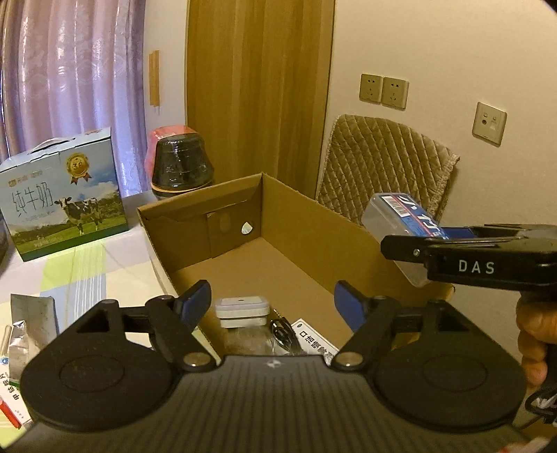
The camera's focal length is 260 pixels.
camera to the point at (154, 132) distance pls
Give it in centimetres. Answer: 48.5 cm
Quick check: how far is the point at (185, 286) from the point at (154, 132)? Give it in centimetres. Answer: 32.9 cm
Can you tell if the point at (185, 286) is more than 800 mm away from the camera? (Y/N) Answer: N
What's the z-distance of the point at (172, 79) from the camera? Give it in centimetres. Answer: 63.8 cm
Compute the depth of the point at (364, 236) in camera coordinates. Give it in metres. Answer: 0.291 m
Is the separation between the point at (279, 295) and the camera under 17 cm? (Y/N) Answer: N
